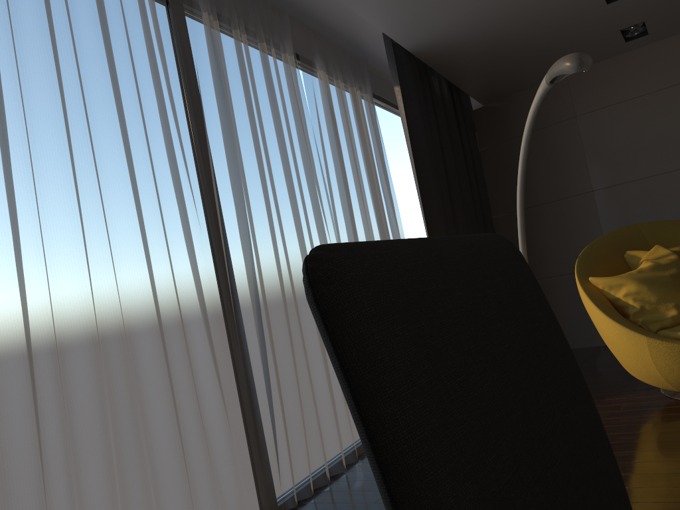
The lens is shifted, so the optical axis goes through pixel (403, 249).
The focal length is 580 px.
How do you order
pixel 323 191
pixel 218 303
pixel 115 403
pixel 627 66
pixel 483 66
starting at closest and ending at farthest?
pixel 115 403
pixel 218 303
pixel 323 191
pixel 483 66
pixel 627 66

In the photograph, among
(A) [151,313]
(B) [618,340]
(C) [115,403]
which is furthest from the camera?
(B) [618,340]

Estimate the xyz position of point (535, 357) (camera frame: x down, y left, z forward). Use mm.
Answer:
(94, -114, 506)

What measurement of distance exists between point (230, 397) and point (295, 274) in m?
0.84

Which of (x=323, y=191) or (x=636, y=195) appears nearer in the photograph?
(x=323, y=191)

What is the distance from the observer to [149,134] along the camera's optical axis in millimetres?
2392

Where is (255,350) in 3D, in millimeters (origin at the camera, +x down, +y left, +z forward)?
(461, 680, 2665)

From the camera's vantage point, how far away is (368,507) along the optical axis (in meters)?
2.55

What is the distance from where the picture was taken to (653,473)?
229cm

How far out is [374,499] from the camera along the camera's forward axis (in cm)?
264

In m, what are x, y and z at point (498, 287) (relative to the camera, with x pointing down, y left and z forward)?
(0.03, -0.08, 0.51)

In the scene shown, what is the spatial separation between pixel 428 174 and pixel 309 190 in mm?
1159

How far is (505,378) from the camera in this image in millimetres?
433

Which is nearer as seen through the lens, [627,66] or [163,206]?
[163,206]

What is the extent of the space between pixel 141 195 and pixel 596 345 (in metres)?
4.29

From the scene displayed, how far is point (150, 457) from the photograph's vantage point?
2087mm

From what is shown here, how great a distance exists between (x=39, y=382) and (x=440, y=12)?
9.55 feet

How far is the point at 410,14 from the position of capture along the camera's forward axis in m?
3.52

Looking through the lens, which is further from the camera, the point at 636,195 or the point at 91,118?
the point at 636,195

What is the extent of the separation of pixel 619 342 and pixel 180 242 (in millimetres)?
2189

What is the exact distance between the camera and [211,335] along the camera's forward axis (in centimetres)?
238

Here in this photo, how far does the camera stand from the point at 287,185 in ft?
10.4

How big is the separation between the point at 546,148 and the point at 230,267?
3.67 meters
